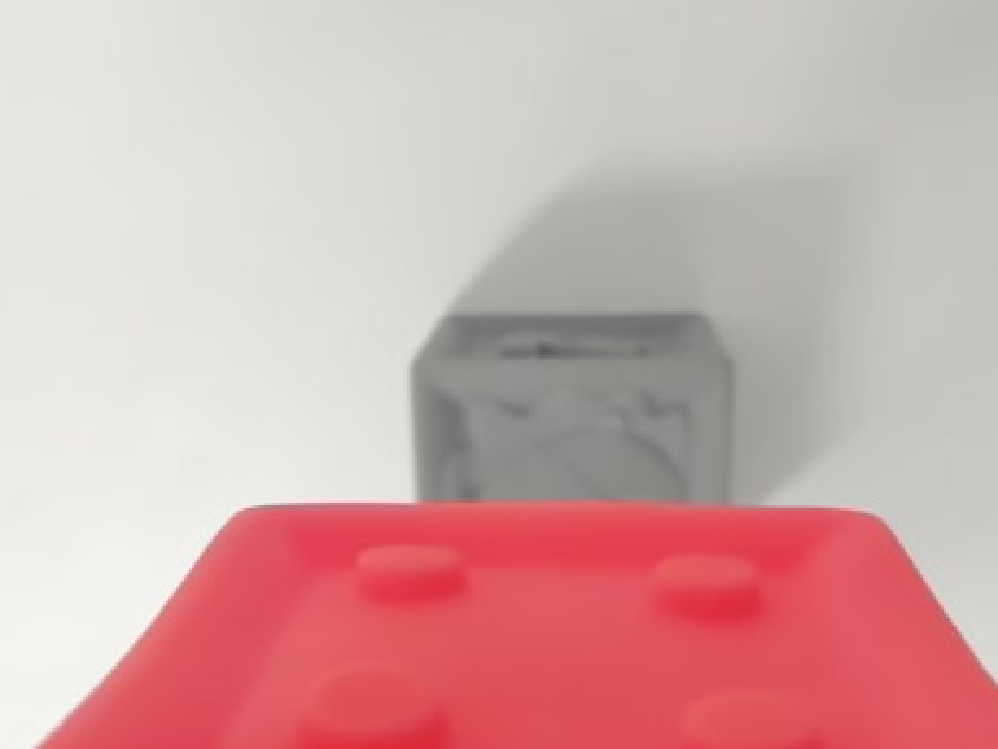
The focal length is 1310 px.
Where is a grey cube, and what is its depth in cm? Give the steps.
Pixel: (535, 408)
Edge pixels: (416, 408), (729, 408)
Size in pixels = 729 − 416 = 313 px
Physical size ≈ 5.2 cm
Distance = focal length × physical size / size in pixels = 1310 × 5.2 / 313 = 21.8 cm
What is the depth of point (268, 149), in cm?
25.8
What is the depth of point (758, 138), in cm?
25.6
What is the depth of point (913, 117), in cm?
25.5
